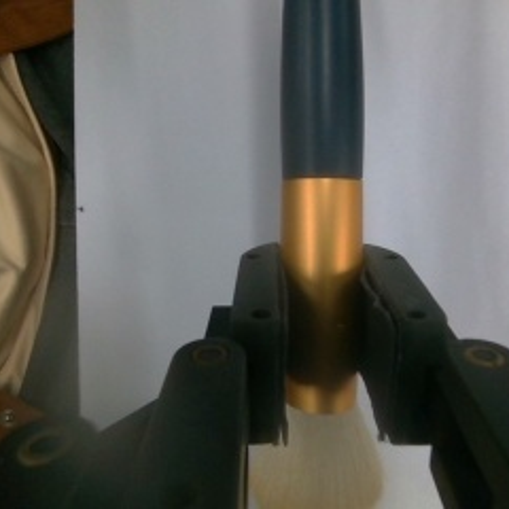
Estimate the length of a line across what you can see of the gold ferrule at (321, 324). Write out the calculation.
True size ~ 4.3 cm
Opposite edges: (321, 179), (321, 412)
Size in pixels = 412 - 179 = 233 px
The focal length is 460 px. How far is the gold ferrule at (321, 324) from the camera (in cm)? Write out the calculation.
Distance from the camera = focal length * true size / size in pixels = 460 * 4.3 / 233 = 8.5 cm
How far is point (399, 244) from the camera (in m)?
0.16
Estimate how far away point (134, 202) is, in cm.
17.8
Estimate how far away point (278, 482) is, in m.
0.16
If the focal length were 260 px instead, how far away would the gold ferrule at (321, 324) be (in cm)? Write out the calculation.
Distance from the camera = focal length * true size / size in pixels = 260 * 4.3 / 233 = 4.8 cm
